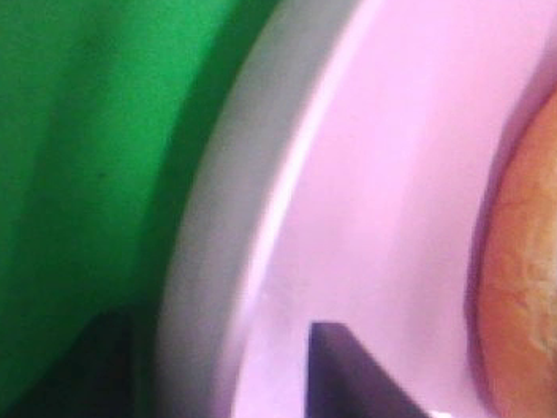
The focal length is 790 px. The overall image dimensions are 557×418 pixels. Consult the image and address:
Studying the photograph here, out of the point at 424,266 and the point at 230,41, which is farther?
the point at 424,266

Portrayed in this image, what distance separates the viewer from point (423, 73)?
5.55 inches

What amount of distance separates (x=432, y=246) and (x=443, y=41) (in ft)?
0.126

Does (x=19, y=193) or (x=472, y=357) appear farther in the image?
(x=472, y=357)

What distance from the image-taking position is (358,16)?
0.097m

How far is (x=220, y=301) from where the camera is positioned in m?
0.096

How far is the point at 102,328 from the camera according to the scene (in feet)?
0.355

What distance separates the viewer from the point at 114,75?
0.354 ft

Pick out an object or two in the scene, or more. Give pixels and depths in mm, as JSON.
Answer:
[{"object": "pink plate", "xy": [382, 138], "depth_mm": 138}]

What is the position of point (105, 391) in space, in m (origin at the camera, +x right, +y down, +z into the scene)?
(-0.021, 0.022, 0.094)

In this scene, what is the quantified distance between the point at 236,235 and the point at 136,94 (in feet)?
0.093

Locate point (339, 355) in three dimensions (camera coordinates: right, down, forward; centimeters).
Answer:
(0.8, 2.0, 11.3)

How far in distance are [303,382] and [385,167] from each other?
39 mm

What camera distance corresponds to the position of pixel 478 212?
16.1 cm

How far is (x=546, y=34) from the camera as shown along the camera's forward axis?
0.162 m

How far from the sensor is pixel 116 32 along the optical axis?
0.350 feet

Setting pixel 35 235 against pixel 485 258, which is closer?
pixel 35 235

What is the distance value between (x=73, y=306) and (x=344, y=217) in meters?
0.048
